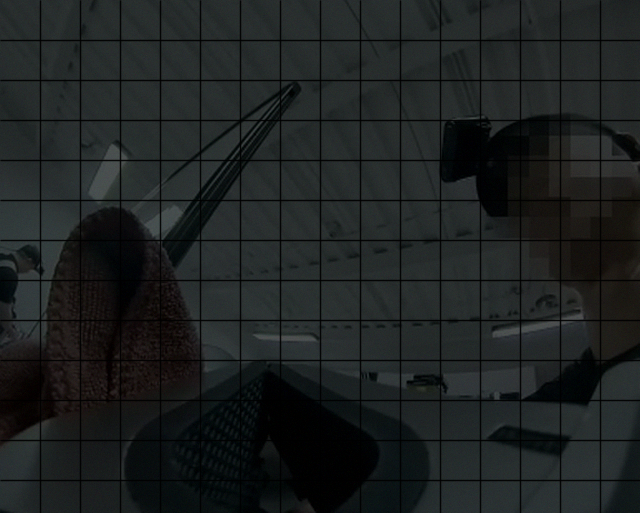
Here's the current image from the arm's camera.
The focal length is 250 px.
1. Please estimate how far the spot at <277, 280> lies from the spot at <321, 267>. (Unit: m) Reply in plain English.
Around 0.60 m, point to point.
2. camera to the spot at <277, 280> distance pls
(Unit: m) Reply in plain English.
Roughly 2.93 m from the viewpoint.
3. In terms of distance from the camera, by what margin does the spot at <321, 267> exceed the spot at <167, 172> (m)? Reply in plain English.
By about 0.60 m.
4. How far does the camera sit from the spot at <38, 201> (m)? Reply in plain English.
Roughly 1.86 m.
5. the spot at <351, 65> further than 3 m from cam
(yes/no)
No
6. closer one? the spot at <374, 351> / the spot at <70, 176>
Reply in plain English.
It looks like the spot at <70, 176> is nearer.
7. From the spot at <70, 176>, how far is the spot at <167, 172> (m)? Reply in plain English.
Approximately 1.86 m.
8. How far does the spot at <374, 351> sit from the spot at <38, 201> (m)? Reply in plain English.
The distance is about 5.20 m.
